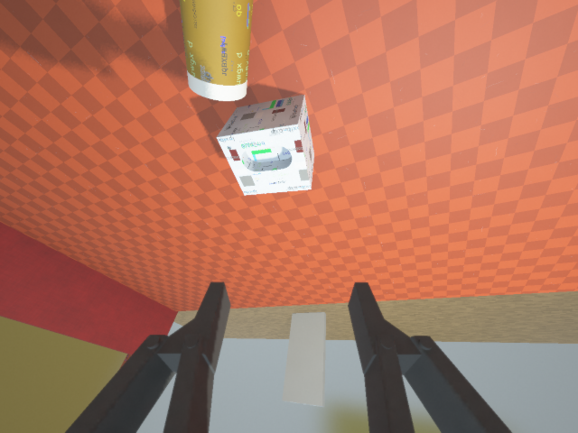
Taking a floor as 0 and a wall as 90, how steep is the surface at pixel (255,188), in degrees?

0 deg

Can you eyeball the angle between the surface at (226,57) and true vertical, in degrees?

57 deg

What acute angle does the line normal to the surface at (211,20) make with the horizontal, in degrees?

79 deg

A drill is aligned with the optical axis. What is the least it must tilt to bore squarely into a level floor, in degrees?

48 deg

